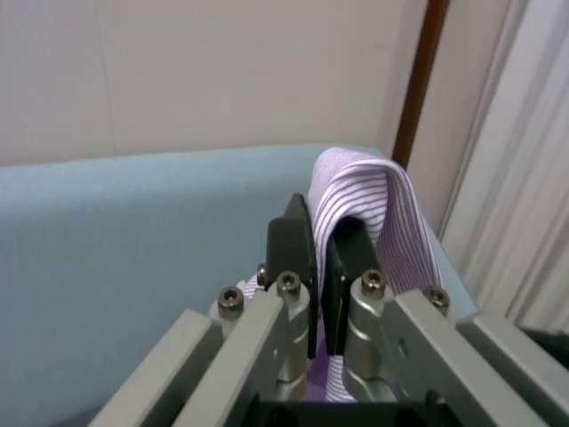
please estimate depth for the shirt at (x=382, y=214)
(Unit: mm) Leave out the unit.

128

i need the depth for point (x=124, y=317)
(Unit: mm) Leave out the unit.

575

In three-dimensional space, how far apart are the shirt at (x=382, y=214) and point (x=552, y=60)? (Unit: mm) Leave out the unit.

1035

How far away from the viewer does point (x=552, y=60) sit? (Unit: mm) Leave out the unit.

804

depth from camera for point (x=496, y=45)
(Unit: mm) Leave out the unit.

885

